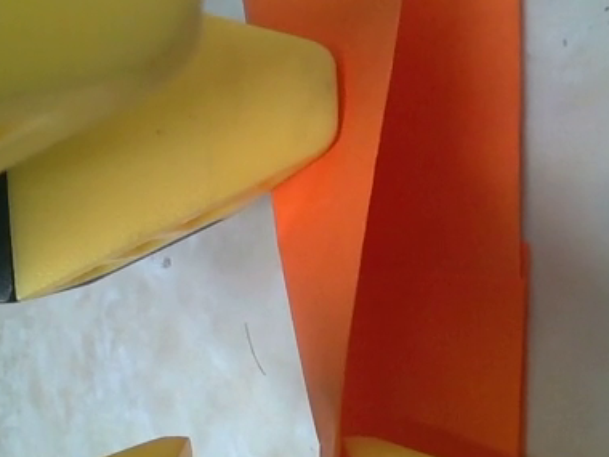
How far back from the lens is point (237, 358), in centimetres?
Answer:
About 14.6cm from the camera.
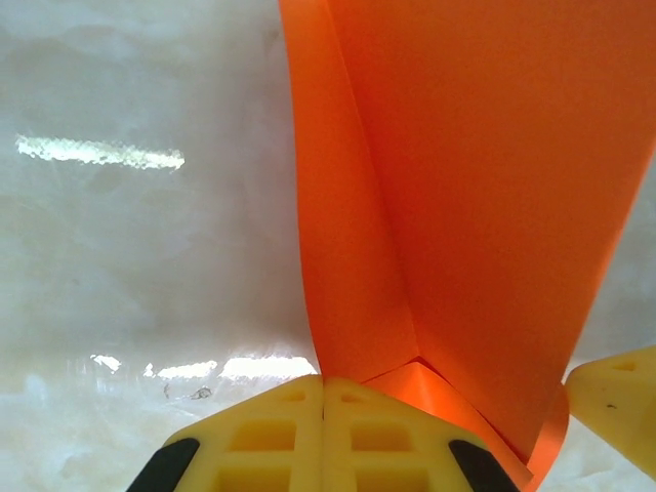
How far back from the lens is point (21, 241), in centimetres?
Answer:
About 10.0cm from the camera.
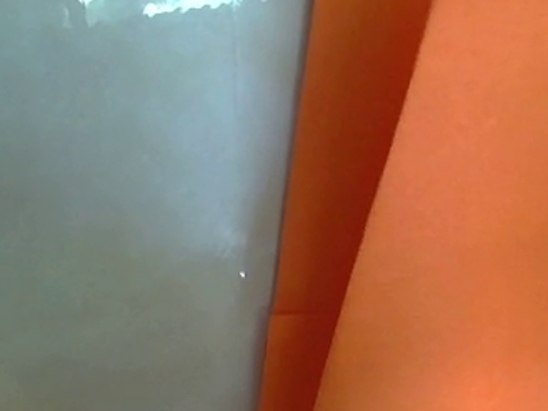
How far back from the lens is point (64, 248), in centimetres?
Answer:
About 7.2cm from the camera.
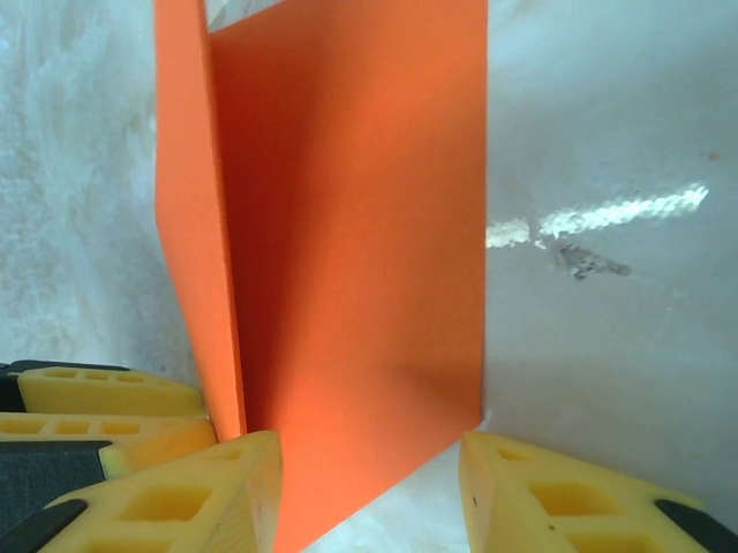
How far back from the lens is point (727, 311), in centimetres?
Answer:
About 6.6cm from the camera.
